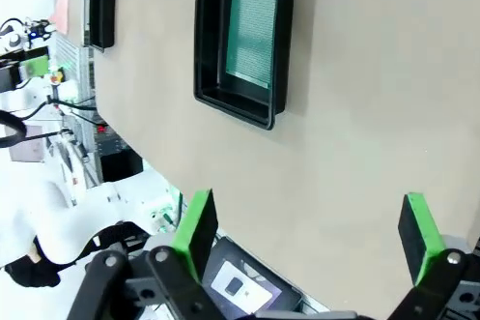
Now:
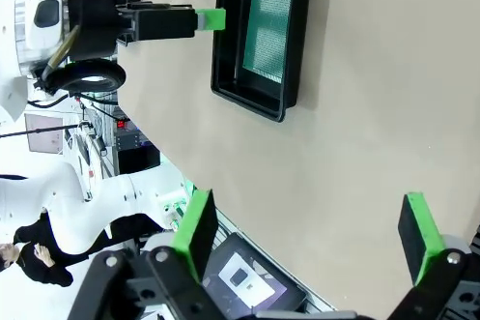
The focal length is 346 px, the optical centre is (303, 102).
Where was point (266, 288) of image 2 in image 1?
[261, 293]
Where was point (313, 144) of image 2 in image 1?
[304, 150]
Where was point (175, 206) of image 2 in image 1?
[161, 212]
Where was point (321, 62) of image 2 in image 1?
[309, 65]
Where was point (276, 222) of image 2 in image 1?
[269, 229]
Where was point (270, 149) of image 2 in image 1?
[259, 155]
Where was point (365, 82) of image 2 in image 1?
[357, 86]
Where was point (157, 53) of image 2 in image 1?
[135, 59]
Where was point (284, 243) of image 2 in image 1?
[279, 249]
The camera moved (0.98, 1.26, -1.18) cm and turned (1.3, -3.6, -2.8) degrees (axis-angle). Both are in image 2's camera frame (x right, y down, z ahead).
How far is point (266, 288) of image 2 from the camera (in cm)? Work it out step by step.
Match in image 1: (261, 293)
Lens distortion: too large to triangulate
Depth ≈ 61.2 cm
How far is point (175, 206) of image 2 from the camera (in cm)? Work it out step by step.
Match in image 1: (161, 212)
Lens distortion: too large to triangulate
Depth ≈ 87.5 cm
